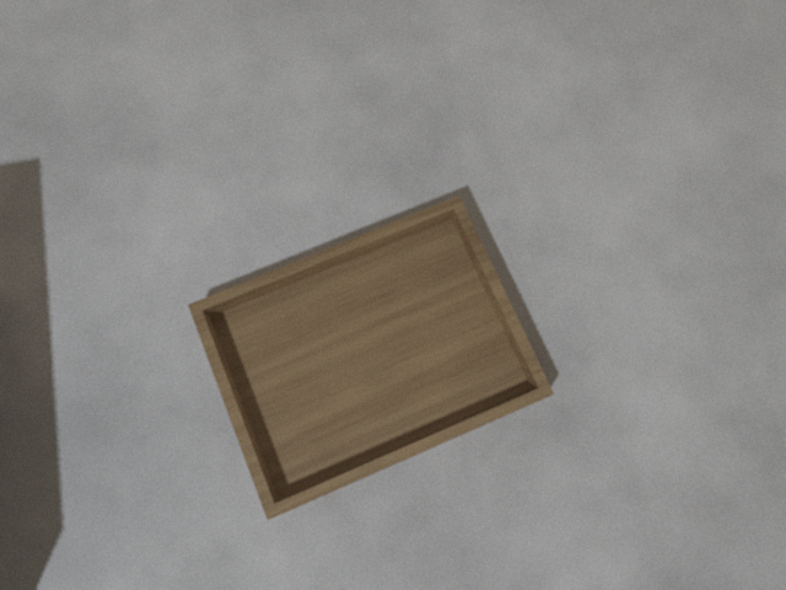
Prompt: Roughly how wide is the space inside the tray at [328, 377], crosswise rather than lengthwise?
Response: Around 7 centimetres.

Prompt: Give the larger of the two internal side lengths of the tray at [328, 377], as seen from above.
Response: Around 10 centimetres.

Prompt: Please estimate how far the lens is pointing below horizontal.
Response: Around 76 degrees.

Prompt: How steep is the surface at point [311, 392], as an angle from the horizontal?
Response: Around 0 degrees.

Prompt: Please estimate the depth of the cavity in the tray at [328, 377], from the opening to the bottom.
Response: Around 1 centimetre.

